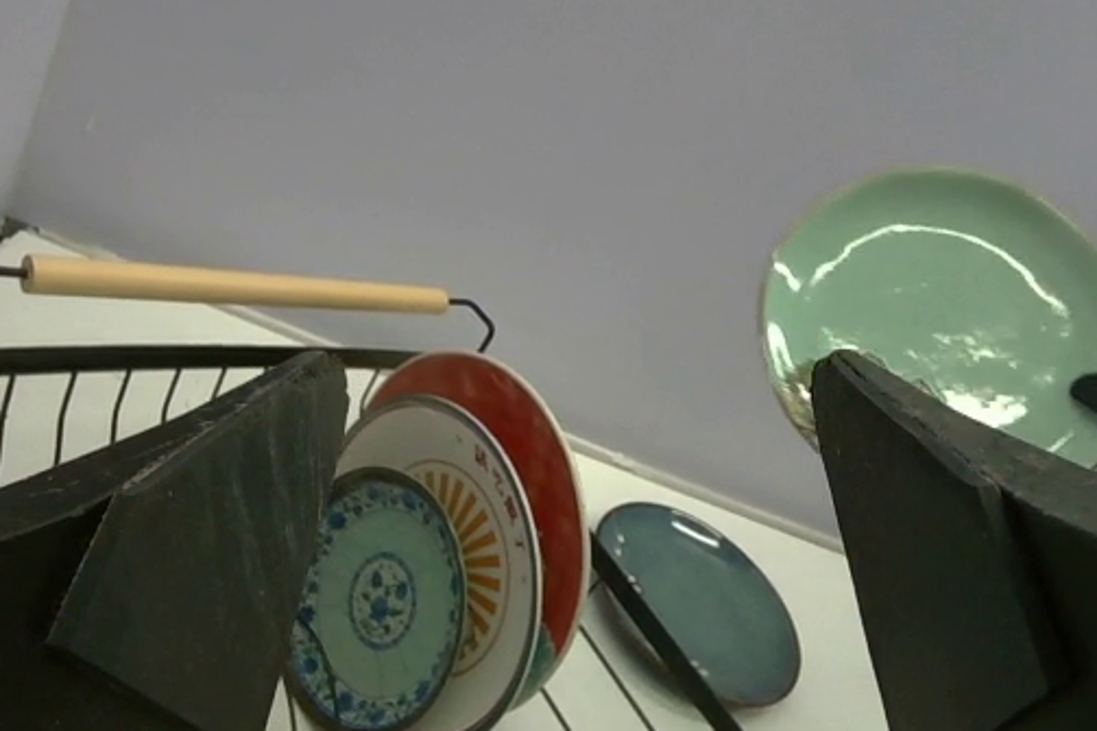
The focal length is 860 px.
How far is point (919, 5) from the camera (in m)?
0.728
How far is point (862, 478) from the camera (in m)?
0.126
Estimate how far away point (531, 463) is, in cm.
46.6
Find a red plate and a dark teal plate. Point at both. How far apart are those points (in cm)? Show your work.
Red plate: at (483, 387), depth ≈ 49.3 cm
Dark teal plate: at (716, 601), depth ≈ 76.9 cm
Offset in the image plane ≈ 28.5 cm
Depth offset = 76.9 - 49.3 = 27.6 cm
Distance = √(offset in the image plane² + depth offset²) = √(28.5² + 27.6²) = 39.7 cm
